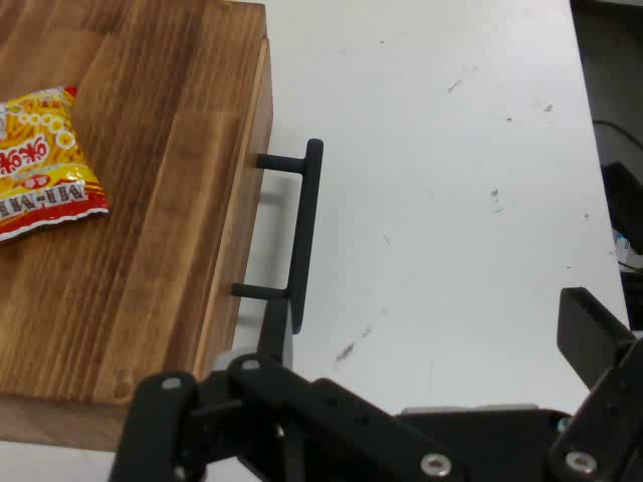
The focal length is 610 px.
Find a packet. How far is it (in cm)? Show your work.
Position in the image: (41, 167)
Edges: (21, 96), (55, 224)
Apparent span = √((55 − 21)² + (224 − 96)²) = 132 px
Real span ≈ 8.9 cm
Depth = focal length × real span ÷ apparent span = 610 × 8.9 ÷ 132 = 41.1 cm
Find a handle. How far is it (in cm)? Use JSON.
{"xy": [304, 233], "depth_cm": 48.3}
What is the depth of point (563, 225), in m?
0.561
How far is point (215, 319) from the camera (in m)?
0.390
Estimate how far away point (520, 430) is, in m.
0.112
